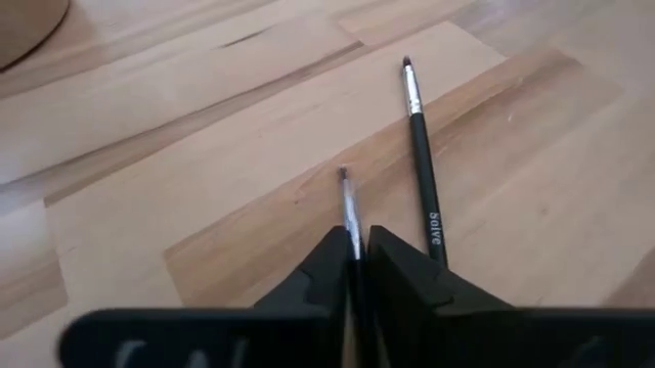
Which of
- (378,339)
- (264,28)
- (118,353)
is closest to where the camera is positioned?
(118,353)

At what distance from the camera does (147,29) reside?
0.16 metres

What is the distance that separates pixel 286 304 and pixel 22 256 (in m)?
0.10

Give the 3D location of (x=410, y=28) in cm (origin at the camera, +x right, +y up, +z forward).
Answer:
(3.9, 7.7, 15.9)

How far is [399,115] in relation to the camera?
0.424 feet

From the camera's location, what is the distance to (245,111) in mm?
134

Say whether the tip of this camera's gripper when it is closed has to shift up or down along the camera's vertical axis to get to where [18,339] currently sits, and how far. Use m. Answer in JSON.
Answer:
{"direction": "down", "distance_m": 0.024}

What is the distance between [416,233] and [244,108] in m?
0.08

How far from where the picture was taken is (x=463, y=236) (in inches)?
4.22

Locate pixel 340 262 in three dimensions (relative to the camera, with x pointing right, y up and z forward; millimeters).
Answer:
(2, -18, 79)

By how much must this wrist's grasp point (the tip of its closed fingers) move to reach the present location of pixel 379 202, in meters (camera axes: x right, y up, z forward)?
(0.006, 0.014, 0.000)

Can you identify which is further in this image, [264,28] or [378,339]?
[264,28]

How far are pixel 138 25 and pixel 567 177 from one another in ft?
0.66

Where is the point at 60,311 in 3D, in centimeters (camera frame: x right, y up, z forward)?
(-7.9, -3.7, 9.7)

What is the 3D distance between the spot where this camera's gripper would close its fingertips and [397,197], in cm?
2.0

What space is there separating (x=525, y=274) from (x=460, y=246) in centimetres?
2.1

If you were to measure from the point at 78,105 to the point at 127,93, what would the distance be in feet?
0.07

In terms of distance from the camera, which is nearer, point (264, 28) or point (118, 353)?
point (118, 353)

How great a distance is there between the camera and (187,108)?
13.5 cm

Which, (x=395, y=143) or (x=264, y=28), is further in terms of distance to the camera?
(x=264, y=28)

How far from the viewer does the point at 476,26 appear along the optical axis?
0.16m

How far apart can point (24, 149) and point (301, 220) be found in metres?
0.11

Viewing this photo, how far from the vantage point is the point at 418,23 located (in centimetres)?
16.1

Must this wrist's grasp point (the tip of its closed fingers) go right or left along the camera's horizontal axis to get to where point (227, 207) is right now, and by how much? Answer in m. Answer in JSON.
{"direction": "left", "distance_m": 0.045}

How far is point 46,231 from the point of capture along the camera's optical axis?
109 mm

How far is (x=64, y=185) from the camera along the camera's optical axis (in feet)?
0.39

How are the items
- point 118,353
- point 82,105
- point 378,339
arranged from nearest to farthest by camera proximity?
1. point 118,353
2. point 378,339
3. point 82,105
